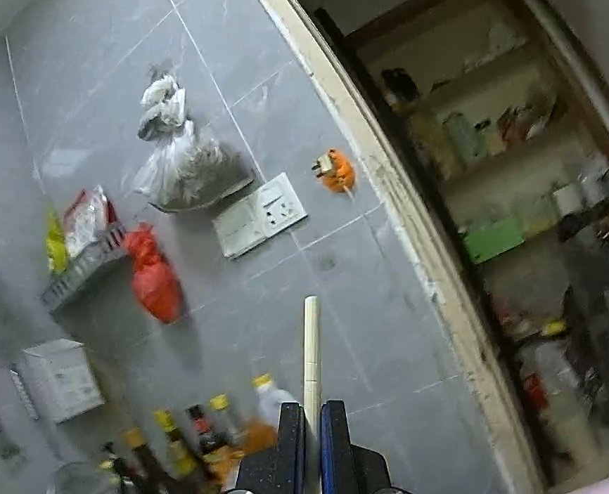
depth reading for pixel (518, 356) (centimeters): 153.4
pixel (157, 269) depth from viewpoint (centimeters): 78.9
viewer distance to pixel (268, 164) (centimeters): 74.3
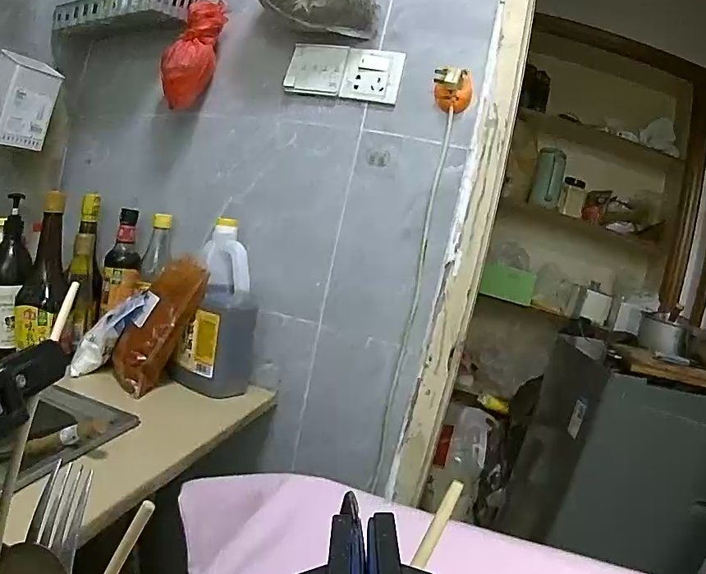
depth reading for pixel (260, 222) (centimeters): 76.4
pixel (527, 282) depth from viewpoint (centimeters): 178.8
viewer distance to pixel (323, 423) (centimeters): 75.9
